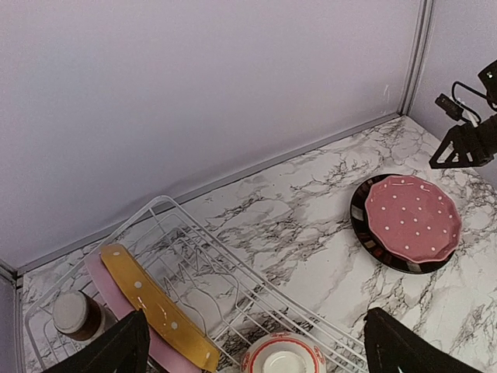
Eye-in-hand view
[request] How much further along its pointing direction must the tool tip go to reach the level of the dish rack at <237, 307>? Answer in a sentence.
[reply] The forward distance from the fingertips along the gripper's axis to the dish rack is 20.6 centimeters.
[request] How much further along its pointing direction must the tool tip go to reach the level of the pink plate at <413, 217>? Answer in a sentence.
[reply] The forward distance from the fingertips along the gripper's axis to the pink plate at <413, 217> is 30.0 centimeters.
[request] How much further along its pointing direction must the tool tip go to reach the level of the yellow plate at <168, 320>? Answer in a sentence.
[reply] The forward distance from the fingertips along the gripper's axis to the yellow plate at <168, 320> is 7.3 centimeters.
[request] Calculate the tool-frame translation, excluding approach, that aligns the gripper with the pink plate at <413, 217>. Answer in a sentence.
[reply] In the gripper frame, pointing the fingers straight at the pink plate at <413, 217> calls for a shift of 28.9 centimeters to the right and 12.4 centimeters down.
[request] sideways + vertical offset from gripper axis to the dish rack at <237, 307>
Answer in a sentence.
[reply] The sideways and vertical offset from the gripper's axis to the dish rack at <237, 307> is 2.7 centimeters to the left and 22.5 centimeters down.
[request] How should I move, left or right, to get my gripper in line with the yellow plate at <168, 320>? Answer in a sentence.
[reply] Aligning the TCP with the yellow plate at <168, 320> requires a shift to the left.
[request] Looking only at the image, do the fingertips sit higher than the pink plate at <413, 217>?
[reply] No.
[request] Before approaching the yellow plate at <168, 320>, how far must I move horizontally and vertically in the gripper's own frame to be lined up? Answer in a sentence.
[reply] Aligning the claw with the yellow plate at <168, 320> in the gripper's frame takes 7.5 centimeters to the left and 9.5 centimeters down.
